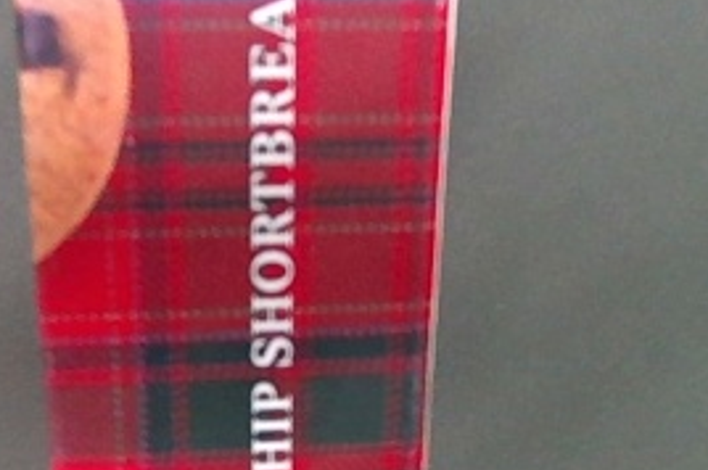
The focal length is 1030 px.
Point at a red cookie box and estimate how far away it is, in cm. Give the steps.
Position in the image: (244, 423)
Endpoints: (48, 413), (429, 413)
Size in the image = 429 − 48 = 381 px
True size ≈ 4.0 cm
Distance from the camera = focal length × true size / size in the image = 1030 × 4.0 / 381 = 10.8 cm
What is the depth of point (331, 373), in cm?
10.6
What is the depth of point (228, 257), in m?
0.100
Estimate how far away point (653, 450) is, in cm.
21.2
